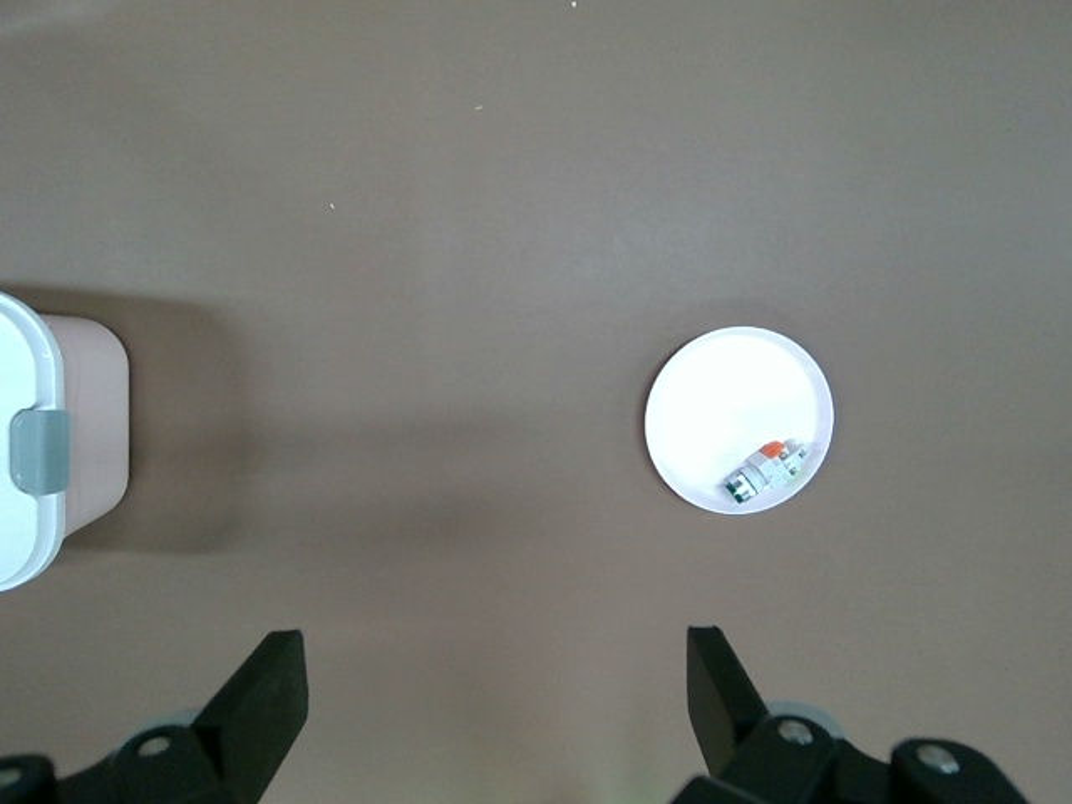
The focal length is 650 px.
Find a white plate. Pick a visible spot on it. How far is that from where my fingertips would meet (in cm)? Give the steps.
Where the fingertips would meet: pixel (497, 640), depth ≈ 16.4 cm
White plate: pixel (739, 389), depth ≈ 63.8 cm
Ahead = object depth - fingertip depth = 63.8 - 16.4 = 47.4 cm
Right of the fingertips ≈ 20.7 cm
Down from the fingertips ≈ -7.5 cm
Distance = sqrt(ahead^2 + right^2 + down^2) = sqrt(47.4^2 + 20.7^2 + (-7.5)^2) = 52.3 cm
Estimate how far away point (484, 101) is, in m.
0.607
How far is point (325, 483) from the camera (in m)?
0.648
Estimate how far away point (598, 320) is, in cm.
63.3
